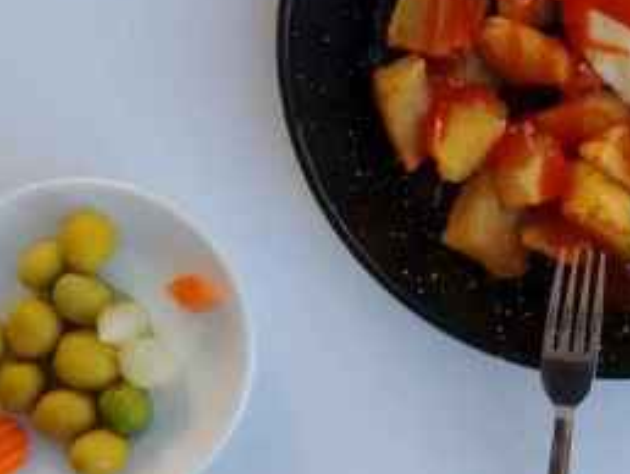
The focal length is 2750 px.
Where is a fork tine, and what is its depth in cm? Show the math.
Position in the image: (599, 311)
Endpoints: (594, 355), (601, 252)
Size in the image = √((601 - 594)² + (355 - 252)²) = 103 px
True size ≈ 3.4 cm
Depth = focal length · true size / size in the image = 2750 · 3.4 / 103 = 90.8 cm
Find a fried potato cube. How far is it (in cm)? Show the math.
Position in the image: (404, 106)
Endpoints: (399, 59), (411, 169)
Size in the image = √((411 - 399)² + (169 - 59)²) = 111 px
True size ≈ 3.7 cm
Depth = focal length · true size / size in the image = 2750 · 3.7 / 111 = 91.7 cm
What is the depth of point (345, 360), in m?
0.955
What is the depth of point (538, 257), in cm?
95.2
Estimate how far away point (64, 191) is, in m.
0.924
